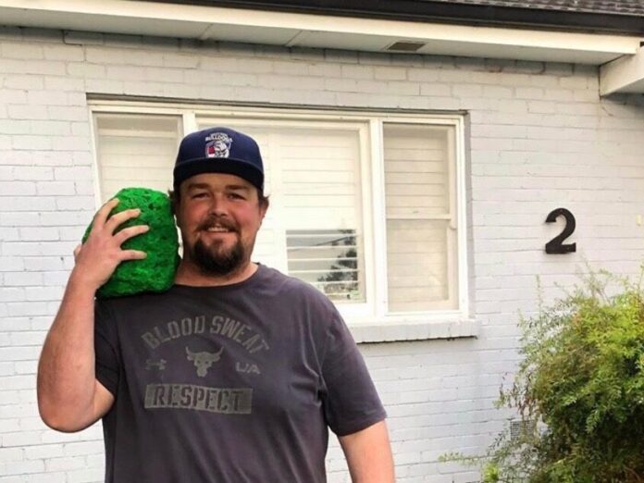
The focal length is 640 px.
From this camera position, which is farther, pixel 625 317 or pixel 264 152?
pixel 264 152

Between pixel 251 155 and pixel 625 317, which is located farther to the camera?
pixel 625 317

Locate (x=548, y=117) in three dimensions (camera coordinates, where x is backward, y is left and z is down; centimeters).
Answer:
(-403, -137, -75)

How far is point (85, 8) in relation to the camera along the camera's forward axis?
285cm

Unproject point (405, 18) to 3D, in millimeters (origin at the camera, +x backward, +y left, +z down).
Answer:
(-3375, -430, -1158)

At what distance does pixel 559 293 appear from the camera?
161 inches

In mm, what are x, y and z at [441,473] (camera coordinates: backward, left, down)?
(-3998, -726, 1416)

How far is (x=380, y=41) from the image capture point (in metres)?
3.46

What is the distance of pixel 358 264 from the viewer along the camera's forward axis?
385cm

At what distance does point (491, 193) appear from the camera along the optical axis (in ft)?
12.8

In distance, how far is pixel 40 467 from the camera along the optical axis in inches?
123

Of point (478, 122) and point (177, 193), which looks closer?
point (177, 193)

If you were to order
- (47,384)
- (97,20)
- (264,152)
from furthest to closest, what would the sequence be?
(264,152), (97,20), (47,384)

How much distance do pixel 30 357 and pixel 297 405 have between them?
2183mm

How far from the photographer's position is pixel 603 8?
154 inches

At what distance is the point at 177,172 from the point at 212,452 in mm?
634

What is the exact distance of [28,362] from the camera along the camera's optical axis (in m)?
3.08

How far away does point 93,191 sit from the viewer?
3.18 meters

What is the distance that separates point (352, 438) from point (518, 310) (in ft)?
8.98

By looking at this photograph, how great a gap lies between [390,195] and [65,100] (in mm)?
1911

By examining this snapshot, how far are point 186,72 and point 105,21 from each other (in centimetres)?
49

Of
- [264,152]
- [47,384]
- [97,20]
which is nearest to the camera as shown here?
[47,384]

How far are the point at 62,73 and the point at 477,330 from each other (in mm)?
2729
